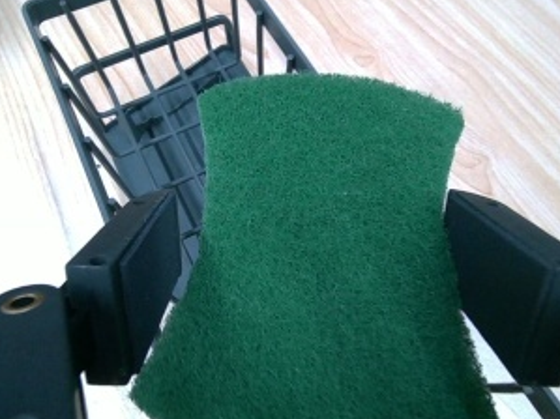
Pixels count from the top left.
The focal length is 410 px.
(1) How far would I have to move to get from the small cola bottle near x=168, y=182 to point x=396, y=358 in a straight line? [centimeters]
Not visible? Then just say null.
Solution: null
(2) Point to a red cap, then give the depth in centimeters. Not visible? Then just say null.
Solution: null
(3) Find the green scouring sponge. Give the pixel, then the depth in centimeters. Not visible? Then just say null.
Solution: x=330, y=260, 8.0 cm
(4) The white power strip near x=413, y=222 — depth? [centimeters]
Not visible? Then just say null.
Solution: null
